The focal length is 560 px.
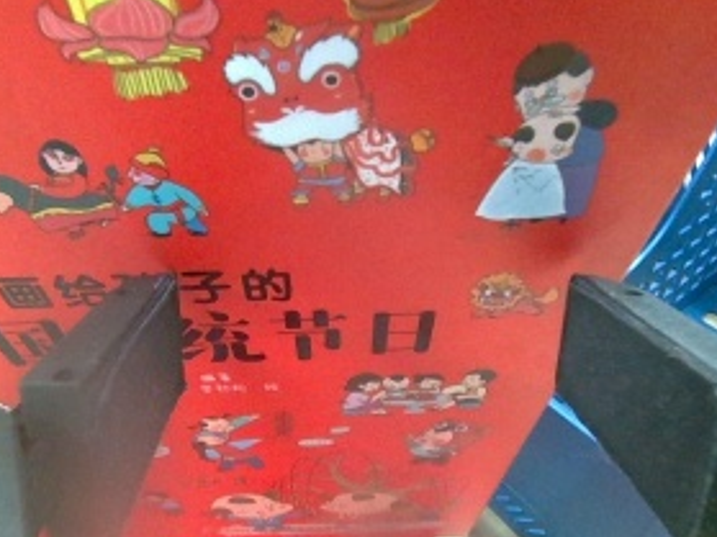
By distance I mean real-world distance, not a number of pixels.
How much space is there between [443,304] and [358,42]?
0.06m

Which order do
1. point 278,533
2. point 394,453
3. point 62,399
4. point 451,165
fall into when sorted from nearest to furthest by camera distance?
1. point 62,399
2. point 451,165
3. point 394,453
4. point 278,533

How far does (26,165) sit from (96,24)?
0.03 meters

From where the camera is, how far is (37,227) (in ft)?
0.27

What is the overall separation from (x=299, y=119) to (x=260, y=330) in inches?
2.03

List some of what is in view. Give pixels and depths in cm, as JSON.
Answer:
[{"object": "printed cover", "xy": [317, 132], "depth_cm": 7.7}]

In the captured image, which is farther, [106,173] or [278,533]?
[278,533]

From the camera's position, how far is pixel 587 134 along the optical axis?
0.266ft

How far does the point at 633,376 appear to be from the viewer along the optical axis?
0.09 metres

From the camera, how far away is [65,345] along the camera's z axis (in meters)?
0.07

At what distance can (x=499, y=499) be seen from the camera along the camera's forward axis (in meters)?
0.26

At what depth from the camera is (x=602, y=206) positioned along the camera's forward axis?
0.299 feet

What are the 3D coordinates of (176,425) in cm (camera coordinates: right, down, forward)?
(-5.2, 4.5, 15.5)

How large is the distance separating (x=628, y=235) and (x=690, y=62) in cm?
3.0

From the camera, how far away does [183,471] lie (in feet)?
0.58

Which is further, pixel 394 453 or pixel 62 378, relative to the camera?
pixel 394 453

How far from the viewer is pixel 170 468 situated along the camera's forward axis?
17.6 centimetres

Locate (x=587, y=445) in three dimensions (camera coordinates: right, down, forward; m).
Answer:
(0.081, 0.063, 0.203)
